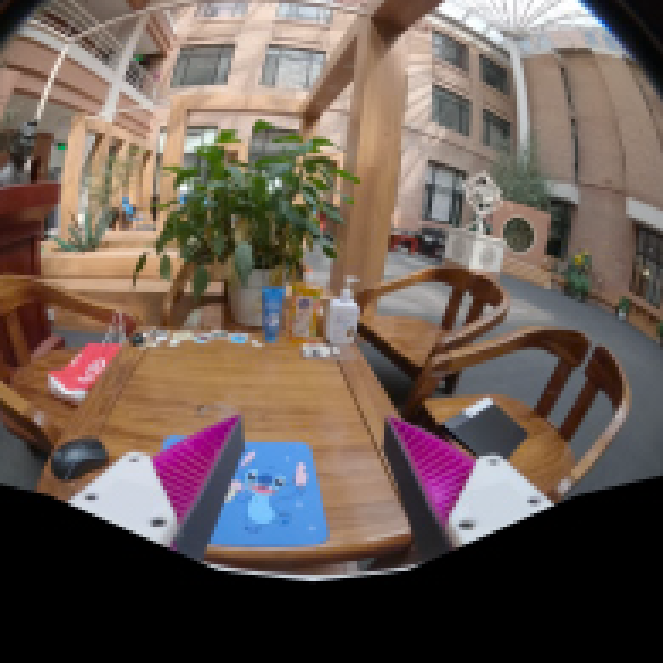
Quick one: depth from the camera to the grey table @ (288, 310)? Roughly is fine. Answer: The camera can't see the grey table from here.
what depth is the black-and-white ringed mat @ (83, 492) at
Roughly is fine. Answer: No black-and-white ringed mat in view, so I can't say.
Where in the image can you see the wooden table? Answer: (256, 392)
